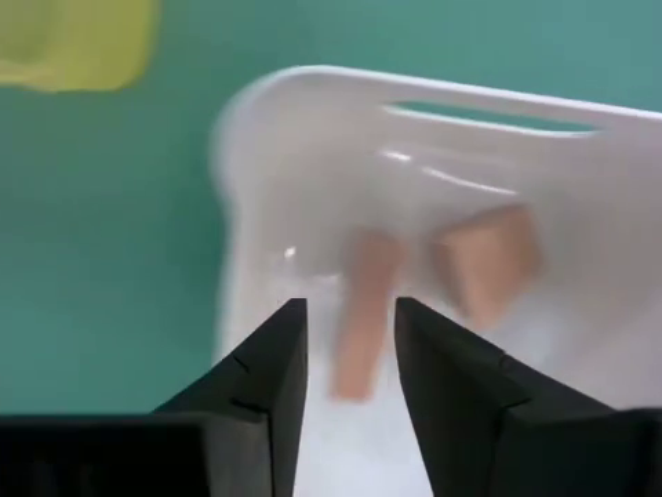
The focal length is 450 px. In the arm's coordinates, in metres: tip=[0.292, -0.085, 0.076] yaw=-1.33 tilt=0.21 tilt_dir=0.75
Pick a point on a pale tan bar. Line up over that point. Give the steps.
Pale tan bar: pixel (362, 325)
Where the gripper would land: (363, 270)
Gap right in the picture ≈ 0.000 m
Gap up in the picture ≈ -0.021 m
Picture right, in the arm's axes = (cos(yaw), sin(yaw)) = (cos(-1.33), sin(-1.33)) = (0.238, -0.971)
Picture up, in the arm's axes = (-sin(yaw), cos(yaw)) = (0.971, 0.238)
Move = gap right · picture right + gap up · picture up = 0.000 · (0.238, -0.971) + (-0.021) · (0.971, 0.238) = (-0.020, -0.005) m
New position = tip + move = (0.292, -0.085) + (-0.020, -0.005) = (0.272, -0.090) m
Length of the move = √((-0.020)² + (-0.005)²) = 0.021 m
Lined up to begin with (within 0.02 m)? 0.021 ≥ 0.02, so no
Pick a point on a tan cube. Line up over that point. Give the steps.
Tan cube: pixel (487, 262)
Where the gripper would land: (363, 270)
Gap right in the picture ≈ 0.043 m
Gap up in the picture ≈ 0.005 m
Picture right, in the arm's axes = (cos(yaw), sin(yaw)) = (cos(-1.33), sin(-1.33)) = (0.238, -0.971)
Picture up, in the arm's axes = (-sin(yaw), cos(yaw)) = (0.971, 0.238)
Move = gap right · picture right + gap up · picture up = 0.043 · (0.238, -0.971) + 0.005 · (0.971, 0.238) = (0.015, -0.041) m
New position = tip + move = (0.292, -0.085) + (0.015, -0.041) = (0.307, -0.126) m
Length of the move = √(0.015² + (-0.041)²) = 0.044 m
Lined up to begin with (within 0.02 m)? 0.044 ≥ 0.02, so no
